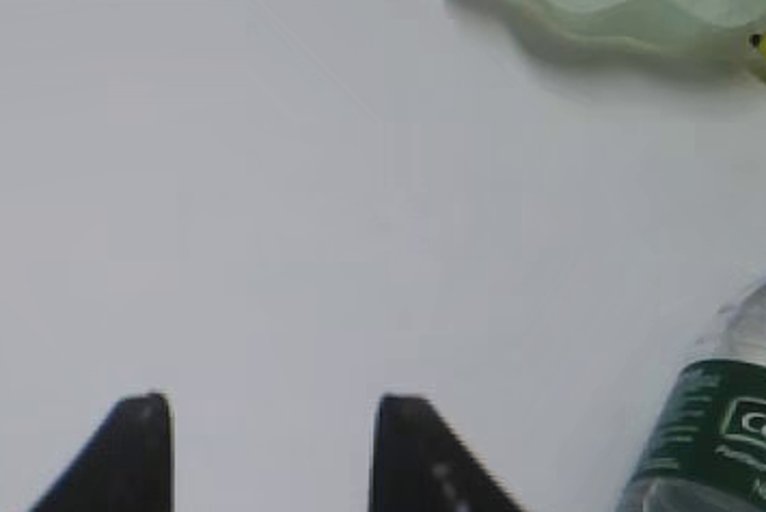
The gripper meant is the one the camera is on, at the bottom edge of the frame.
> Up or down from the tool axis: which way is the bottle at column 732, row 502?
down
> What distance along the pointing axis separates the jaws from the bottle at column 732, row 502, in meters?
0.171
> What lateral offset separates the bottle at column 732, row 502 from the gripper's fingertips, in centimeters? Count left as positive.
-14.4
